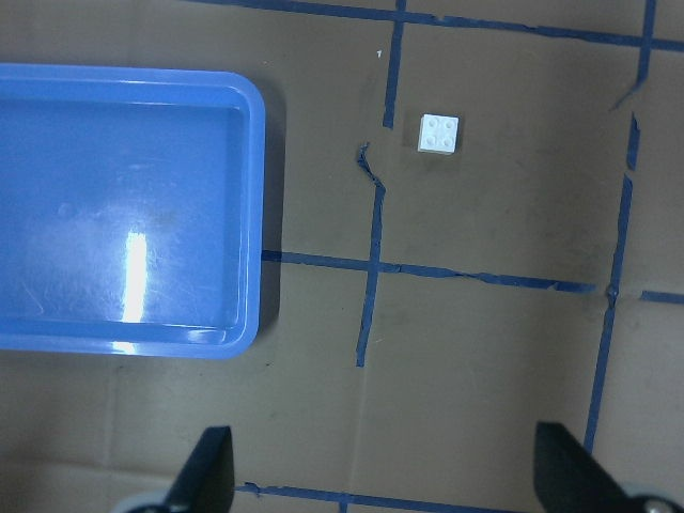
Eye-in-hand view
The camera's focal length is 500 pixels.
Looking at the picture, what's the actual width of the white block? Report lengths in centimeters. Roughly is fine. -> Around 3 cm.
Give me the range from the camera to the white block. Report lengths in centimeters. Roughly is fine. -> Around 46 cm.
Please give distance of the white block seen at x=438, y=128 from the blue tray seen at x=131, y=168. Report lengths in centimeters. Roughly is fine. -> Around 30 cm.
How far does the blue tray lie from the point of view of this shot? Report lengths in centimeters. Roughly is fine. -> Around 48 cm.
